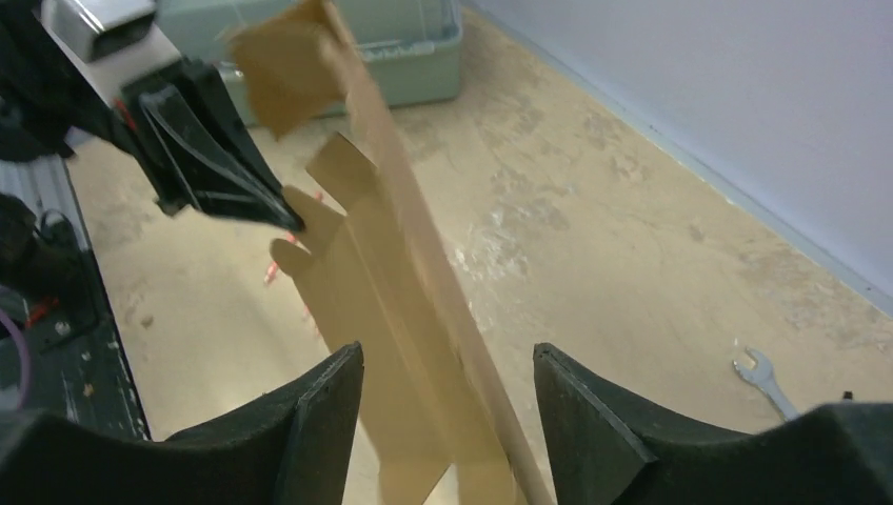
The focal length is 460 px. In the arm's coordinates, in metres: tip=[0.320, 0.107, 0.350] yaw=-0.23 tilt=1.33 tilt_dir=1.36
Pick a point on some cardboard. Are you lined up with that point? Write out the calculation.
Cardboard: pixel (370, 270)
Where the gripper would land if it went straight down: (470, 456)
Error right in the image ≈ -0.061 m
Error up in the image ≈ 0.110 m
Image right, in the arm's axes = (cos(yaw), sin(yaw)) = (cos(-0.23), sin(-0.23)) = (0.974, -0.228)
Image up, in the arm's axes = (-sin(yaw), cos(yaw)) = (0.228, 0.974)
Move = error right * image right + error up * image up = -0.061 * (0.974, -0.228) + 0.110 * (0.228, 0.974) = (-0.034, 0.121) m
Goal = tip + move = (0.320, 0.107) + (-0.034, 0.121) = (0.286, 0.228) m
Distance to move = sqrt((-0.034)^2 + 0.121^2) = 0.126 m
Lined up (within 0.02 m)? 0.126 >= 0.02, so no
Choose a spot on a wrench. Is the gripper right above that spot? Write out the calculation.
Wrench: pixel (757, 378)
Where the gripper would land if it went straight down: (470, 456)
Error right in the image ≈ 0.282 m
Error up in the image ≈ 0.096 m
Image right, in the arm's axes = (cos(yaw), sin(yaw)) = (cos(-0.23), sin(-0.23)) = (0.974, -0.228)
Image up, in the arm's axes = (-sin(yaw), cos(yaw)) = (0.228, 0.974)
Move = error right * image right + error up * image up = 0.282 * (0.974, -0.228) + 0.096 * (0.228, 0.974) = (0.297, 0.029) m
Goal = tip + move = (0.320, 0.107) + (0.297, 0.029) = (0.617, 0.136) m
Distance to move = sqrt(0.297^2 + 0.029^2) = 0.298 m
Lined up (within 0.02 m)? 0.298 >= 0.02, so no
